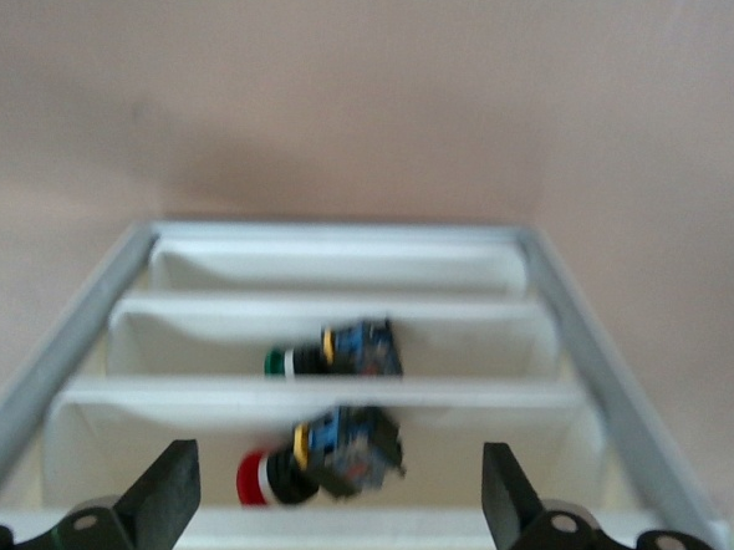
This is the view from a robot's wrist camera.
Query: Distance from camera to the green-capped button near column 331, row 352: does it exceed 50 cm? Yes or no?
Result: No
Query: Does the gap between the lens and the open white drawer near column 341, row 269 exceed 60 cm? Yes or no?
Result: No
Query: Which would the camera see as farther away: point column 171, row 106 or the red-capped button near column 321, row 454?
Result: point column 171, row 106
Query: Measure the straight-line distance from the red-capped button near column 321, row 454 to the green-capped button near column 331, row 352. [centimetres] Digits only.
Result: 7
